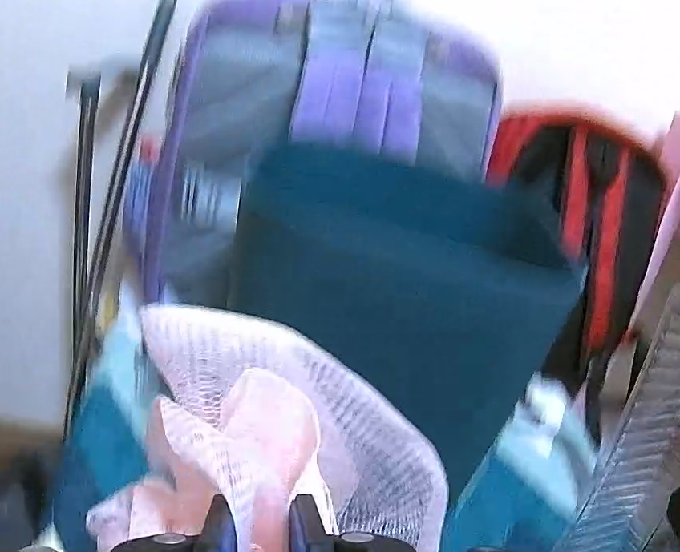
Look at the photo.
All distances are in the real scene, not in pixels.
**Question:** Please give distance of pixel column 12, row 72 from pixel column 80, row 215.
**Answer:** My estimate is 21.9 centimeters.

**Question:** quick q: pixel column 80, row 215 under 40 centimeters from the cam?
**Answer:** No

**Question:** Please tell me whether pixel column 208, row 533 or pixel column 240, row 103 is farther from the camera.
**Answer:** Pixel column 240, row 103, I'd say.

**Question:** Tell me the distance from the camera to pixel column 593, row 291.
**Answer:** It's about 72.8 centimeters away.

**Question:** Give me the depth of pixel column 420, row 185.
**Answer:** Looks like 52.7 centimeters.

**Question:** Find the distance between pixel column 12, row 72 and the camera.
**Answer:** Roughly 65.7 centimeters.

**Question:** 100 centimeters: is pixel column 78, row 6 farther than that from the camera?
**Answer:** No

